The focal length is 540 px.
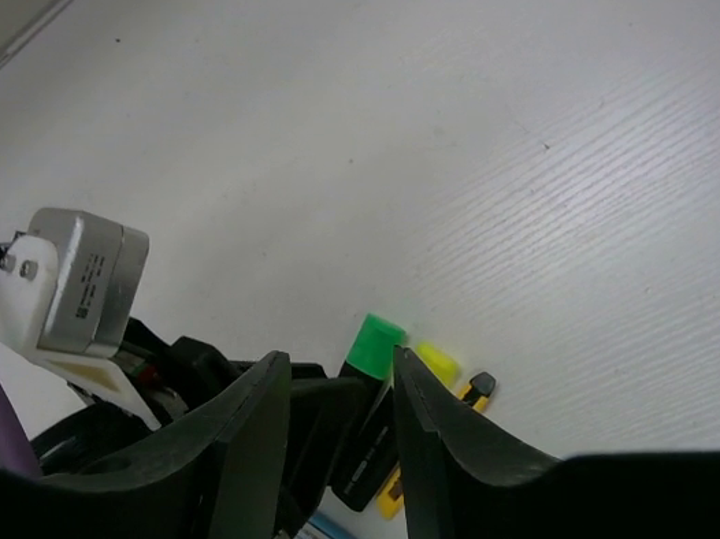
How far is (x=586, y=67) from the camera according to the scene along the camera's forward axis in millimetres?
311

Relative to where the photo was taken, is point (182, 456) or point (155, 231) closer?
point (182, 456)

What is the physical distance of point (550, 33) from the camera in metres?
0.323

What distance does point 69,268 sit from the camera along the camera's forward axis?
0.511 ft

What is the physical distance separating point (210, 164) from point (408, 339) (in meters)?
0.207

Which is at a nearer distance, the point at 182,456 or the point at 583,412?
the point at 182,456

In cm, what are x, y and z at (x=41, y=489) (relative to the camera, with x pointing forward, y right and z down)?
(3.9, -2.4, 1.6)

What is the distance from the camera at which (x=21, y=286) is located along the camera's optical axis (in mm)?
159

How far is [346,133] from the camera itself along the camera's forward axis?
0.368 m

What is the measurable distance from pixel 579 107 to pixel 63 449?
30.4 centimetres

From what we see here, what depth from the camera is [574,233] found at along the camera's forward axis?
296mm

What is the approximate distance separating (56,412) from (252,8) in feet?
1.168

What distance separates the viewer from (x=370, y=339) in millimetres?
316

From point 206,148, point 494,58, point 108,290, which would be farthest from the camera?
point 206,148

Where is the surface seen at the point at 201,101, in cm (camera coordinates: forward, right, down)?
(42.7, -12.4, -13.1)

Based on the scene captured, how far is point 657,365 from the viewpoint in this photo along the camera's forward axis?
267 mm

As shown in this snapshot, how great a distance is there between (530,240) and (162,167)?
0.290 metres

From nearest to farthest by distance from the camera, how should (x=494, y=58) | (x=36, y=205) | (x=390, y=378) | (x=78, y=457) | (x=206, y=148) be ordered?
(x=78, y=457) → (x=390, y=378) → (x=494, y=58) → (x=206, y=148) → (x=36, y=205)

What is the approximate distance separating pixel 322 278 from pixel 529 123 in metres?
0.157

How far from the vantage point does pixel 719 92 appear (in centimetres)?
28.1

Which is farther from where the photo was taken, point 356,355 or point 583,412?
point 356,355

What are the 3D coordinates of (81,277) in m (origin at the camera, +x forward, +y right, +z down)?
(0.158, -0.082, 0.002)

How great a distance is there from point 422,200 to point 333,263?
70 millimetres
